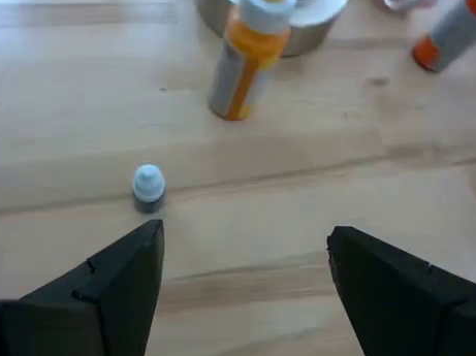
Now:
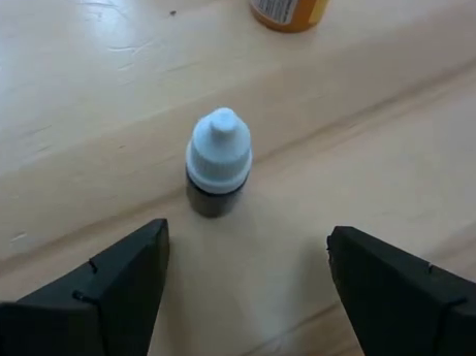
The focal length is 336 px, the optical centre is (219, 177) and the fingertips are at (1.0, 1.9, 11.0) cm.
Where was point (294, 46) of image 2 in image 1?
[228, 129]
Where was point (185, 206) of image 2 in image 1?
[130, 204]
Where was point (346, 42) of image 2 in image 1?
[259, 134]
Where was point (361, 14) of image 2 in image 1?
[275, 119]
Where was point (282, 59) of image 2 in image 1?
[219, 135]
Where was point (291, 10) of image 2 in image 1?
[227, 108]
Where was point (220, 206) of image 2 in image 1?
[150, 209]
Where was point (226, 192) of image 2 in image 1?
[148, 202]
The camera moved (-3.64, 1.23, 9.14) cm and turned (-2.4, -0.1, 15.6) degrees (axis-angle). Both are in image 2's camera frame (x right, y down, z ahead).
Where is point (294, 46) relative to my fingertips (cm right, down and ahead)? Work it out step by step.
In image 1: (228, 129)
Lens distortion: small
Without the rotation = (228, 129) rotated by (2.4, 0.1, -15.6) degrees = (213, 114)
Disparity in x = 213 - 294 = -81 px
Pixels from centre = 213 - 219 = -6 px
Depth = (focal length · move right - pixels from centre · move ahead) / disparity = (336 · (-3.64) - (-6) · 9.14) / (-81) = (-1223.04 - (-54.84)) / (-81) = -1168.2 / (-81) = 14.4 cm
Right of the camera = (x - centre x) · depth / focal length = (294 - 219) · 14.4 / 336 = 3.2 cm
Down from the camera = (y - centre y) · depth / focal length = (46 - 177) · 14.4 / 336 = -5.6 cm
From the fingertips = (right, down, depth) - fingertips = (3.2, -5.6, 14.4) - (1.0, 1.9, 11.0) = (2.2, -7.5, 3.4) cm
Is that point where the fingertips would close? no
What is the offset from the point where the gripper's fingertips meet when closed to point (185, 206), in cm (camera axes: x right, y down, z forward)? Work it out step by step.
In image 1: (130, 204)
Lens distortion: small
Without the rotation = (130, 204) rotated by (2.4, 0.1, -15.6) degrees = (140, 213)
Disparity in x = 140 - 185 = -45 px
Pixels from centre = 140 - 219 = -79 px
Depth = (focal length · move right - pixels from centre · move ahead) / disparity = (336 · (-3.64) - (-79) · 9.14) / (-45) = (-1223.04 - (-722.06)) / (-45) = -500.98 / (-45) = 11.1 cm
Right of the camera = (x - centre x) · depth / focal length = (185 - 219) · 11.1 / 336 = -1.1 cm
Down from the camera = (y - centre y) · depth / focal length = (206 - 177) · 11.1 / 336 = 1.0 cm
From the fingertips = (right, down, depth) - fingertips = (-1.1, 1.0, 11.1) - (1.0, 1.9, 11.0) = (-2.1, -0.9, 0.1) cm
Is that point where the fingertips would close? maybe
